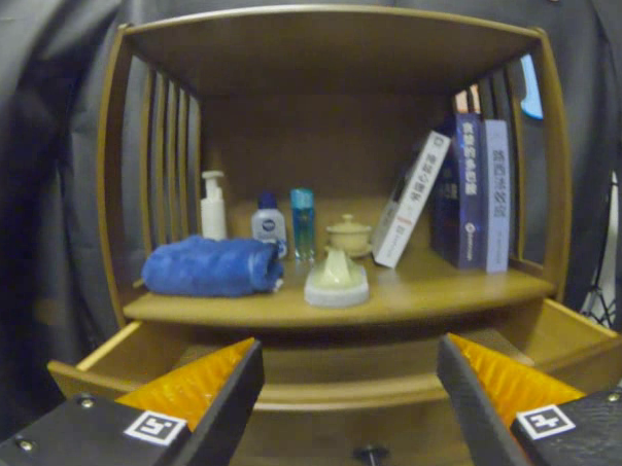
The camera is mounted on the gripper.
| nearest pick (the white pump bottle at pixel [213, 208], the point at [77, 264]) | white pump bottle at pixel [213, 208] |
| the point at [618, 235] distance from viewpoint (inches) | 33 |
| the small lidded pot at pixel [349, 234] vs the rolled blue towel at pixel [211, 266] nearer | rolled blue towel |
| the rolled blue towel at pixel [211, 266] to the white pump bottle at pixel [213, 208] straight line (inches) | 9 |
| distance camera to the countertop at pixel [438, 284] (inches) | 16 |
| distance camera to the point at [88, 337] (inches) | 28 |
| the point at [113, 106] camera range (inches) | 13 |
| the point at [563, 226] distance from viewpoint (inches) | 13 |
